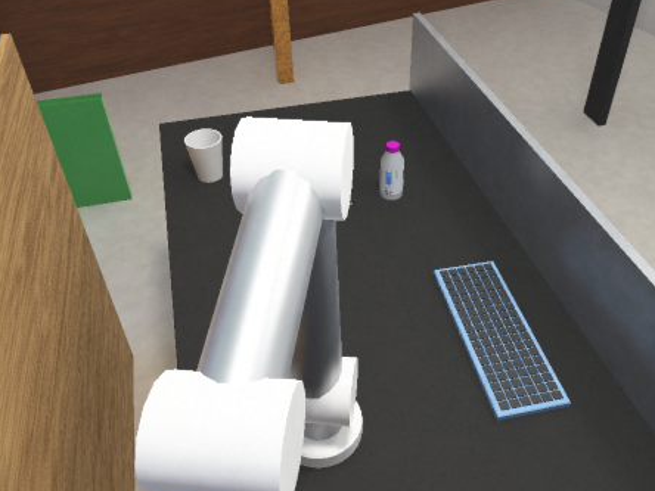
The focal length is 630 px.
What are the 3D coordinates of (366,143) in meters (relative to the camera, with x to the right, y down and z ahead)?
(0.105, -0.271, 1.673)

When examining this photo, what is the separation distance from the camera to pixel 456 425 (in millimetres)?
1021

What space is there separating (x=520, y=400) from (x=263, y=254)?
2.121ft

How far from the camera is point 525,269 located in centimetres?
128.9

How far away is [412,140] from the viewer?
1677 millimetres

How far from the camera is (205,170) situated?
1.533 m

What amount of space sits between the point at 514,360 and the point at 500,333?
0.206 feet

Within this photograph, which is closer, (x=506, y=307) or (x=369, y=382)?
(x=369, y=382)

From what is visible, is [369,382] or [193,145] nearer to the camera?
[369,382]

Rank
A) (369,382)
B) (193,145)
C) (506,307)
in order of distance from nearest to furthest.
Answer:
(369,382)
(506,307)
(193,145)

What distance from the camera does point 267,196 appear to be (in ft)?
1.995

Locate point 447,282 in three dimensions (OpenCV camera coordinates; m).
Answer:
(0.241, 0.074, 1.246)

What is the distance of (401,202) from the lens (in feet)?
4.838

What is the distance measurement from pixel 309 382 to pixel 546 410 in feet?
1.405

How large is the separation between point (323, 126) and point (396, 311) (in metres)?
0.642

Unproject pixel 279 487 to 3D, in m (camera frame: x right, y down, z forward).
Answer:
(-0.035, 0.180, 0.475)

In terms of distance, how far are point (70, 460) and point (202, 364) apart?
1036 millimetres

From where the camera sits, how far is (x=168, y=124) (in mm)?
1777

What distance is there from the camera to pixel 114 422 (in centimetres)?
187.0

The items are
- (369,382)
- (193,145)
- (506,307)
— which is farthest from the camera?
(193,145)

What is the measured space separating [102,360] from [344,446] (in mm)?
1126

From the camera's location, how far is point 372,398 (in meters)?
1.069
